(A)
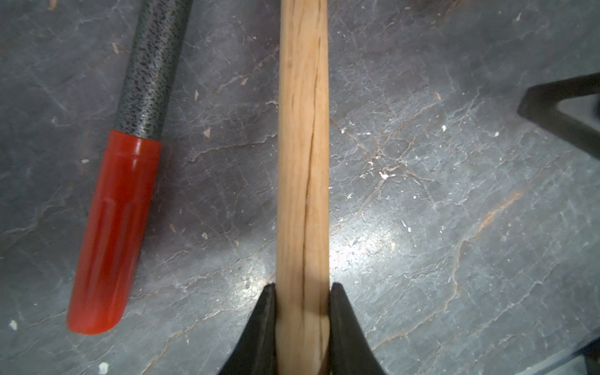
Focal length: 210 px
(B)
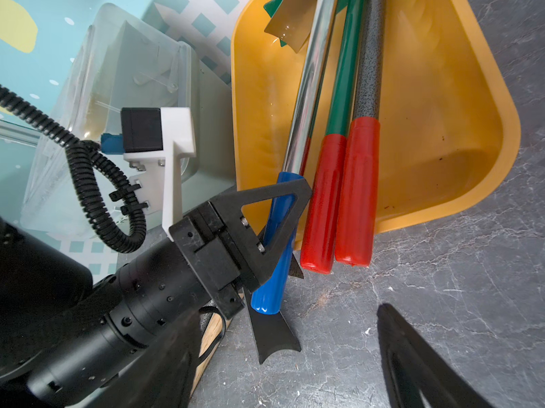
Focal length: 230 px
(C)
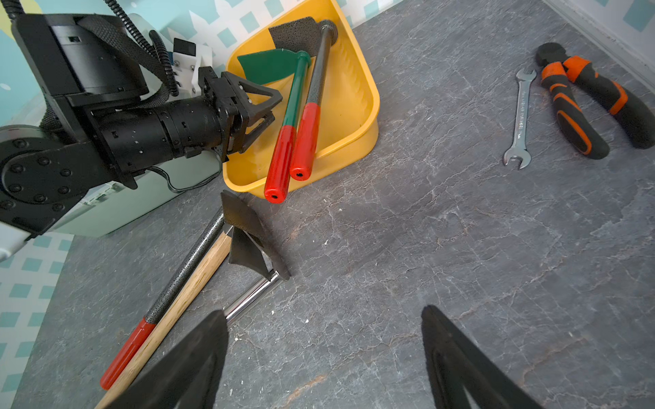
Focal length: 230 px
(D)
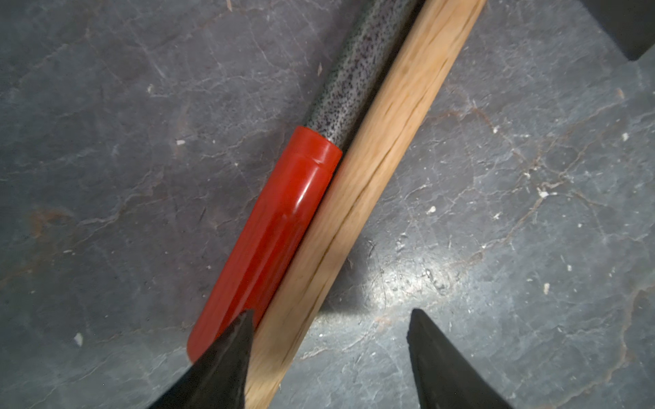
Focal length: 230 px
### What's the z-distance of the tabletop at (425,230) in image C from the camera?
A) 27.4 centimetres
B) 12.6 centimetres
A

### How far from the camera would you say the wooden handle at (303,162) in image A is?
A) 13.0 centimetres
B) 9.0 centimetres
B

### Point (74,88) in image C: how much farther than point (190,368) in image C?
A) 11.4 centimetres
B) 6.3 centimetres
A

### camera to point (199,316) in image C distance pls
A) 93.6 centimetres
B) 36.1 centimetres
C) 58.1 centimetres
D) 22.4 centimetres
B

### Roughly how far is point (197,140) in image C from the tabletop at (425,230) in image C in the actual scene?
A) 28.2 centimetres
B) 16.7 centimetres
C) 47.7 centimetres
A

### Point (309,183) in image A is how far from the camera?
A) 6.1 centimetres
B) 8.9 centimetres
B

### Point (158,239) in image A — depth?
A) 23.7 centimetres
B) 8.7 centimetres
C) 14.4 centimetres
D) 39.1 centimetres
C

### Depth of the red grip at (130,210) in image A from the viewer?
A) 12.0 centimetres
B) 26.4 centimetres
A

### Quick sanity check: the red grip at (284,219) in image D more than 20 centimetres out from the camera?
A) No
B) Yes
A

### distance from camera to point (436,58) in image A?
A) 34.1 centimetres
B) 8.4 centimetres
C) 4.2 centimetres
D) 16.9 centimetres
D

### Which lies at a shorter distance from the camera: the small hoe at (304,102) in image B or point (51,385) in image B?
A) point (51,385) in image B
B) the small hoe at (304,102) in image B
A

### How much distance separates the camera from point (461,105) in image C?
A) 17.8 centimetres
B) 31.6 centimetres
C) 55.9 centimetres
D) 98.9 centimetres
B

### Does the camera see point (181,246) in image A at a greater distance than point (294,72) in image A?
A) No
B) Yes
B

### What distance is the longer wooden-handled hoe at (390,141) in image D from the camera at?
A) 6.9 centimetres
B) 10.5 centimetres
B

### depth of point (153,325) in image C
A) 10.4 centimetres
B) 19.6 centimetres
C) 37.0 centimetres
C

